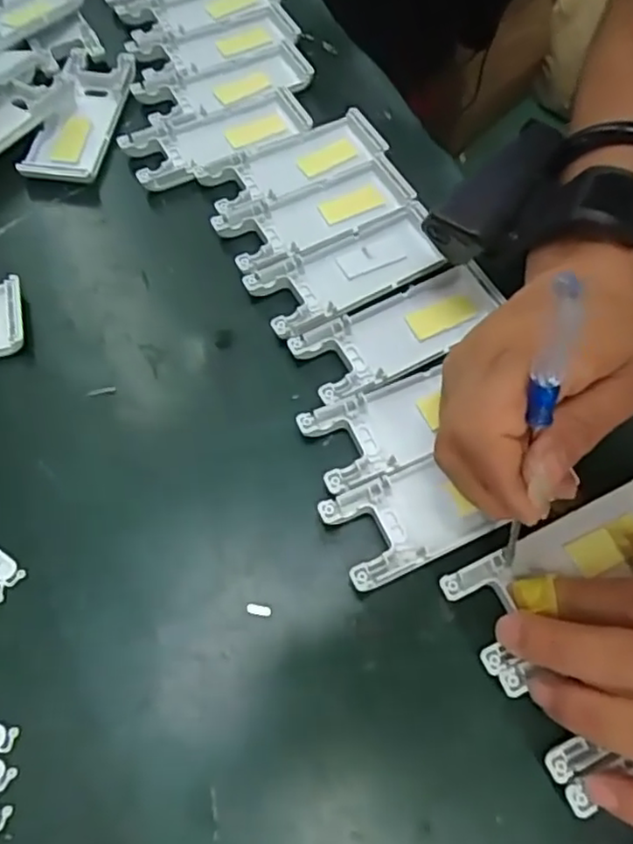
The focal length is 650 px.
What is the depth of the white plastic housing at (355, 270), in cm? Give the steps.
Endpoints: (244, 285), (422, 209)
True size ≈ 10.0 cm
Apparent size = √((422 − 244)² + (285 − 209)²) = 194 px
Depth = focal length × true size / apparent size = 650 × 10.0 / 194 = 33.5 cm
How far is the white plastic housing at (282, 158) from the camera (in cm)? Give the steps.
Endpoints: (199, 182), (366, 118)
True size ≈ 10.1 cm
Apparent size = √((366 − 199)² + (182 − 118)²) = 179 px
Depth = focal length × true size / apparent size = 650 × 10.1 / 179 = 36.7 cm
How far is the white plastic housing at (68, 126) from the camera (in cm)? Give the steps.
Endpoints: (123, 54), (66, 182)
True size ≈ 8.2 cm
Apparent size = √((123 − 66)² + (182 − 54)²) = 140 px
Depth = focal length × true size / apparent size = 650 × 8.2 / 140 = 38.1 cm
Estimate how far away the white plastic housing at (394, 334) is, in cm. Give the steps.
Endpoints: (296, 359), (486, 277)
True size ≈ 10.0 cm
Apparent size = √((486 − 296)² + (359 − 277)²) = 207 px
Depth = focal length × true size / apparent size = 650 × 10.0 / 207 = 31.4 cm
